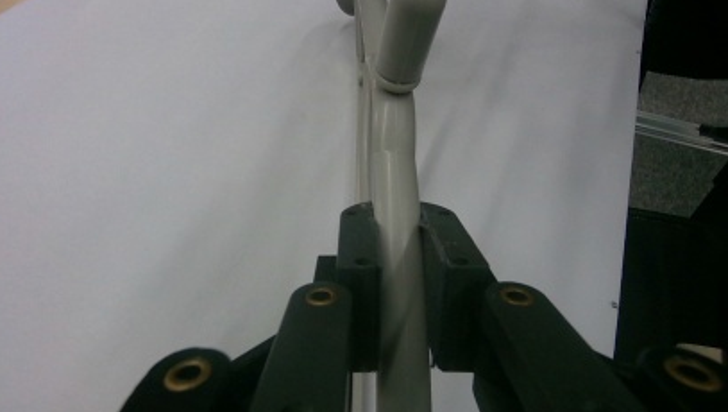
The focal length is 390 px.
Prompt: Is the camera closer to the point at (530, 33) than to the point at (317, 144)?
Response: No.

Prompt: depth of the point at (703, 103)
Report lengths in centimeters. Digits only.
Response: 118.4

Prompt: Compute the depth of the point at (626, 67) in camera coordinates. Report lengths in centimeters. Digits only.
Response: 27.5

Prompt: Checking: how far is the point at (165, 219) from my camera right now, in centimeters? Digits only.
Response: 21.2

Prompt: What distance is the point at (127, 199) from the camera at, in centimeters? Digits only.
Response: 22.1

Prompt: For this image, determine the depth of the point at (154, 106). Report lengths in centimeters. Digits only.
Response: 26.4

